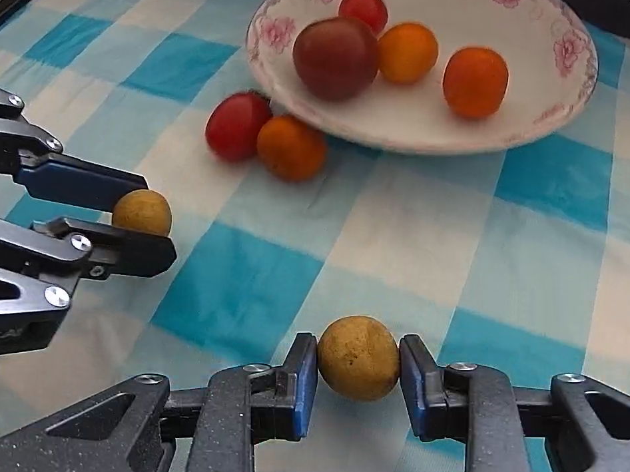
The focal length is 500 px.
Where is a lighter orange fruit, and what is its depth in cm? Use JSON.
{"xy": [406, 46], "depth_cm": 23.6}
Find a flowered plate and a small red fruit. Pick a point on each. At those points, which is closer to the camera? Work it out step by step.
Flowered plate: pixel (473, 1), depth ≈ 28.6 cm
Small red fruit: pixel (232, 128), depth ≈ 22.1 cm
Comparison: 22.1 < 28.6
Answer: small red fruit
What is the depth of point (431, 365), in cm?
11.2
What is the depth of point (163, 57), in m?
0.28
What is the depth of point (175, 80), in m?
0.27
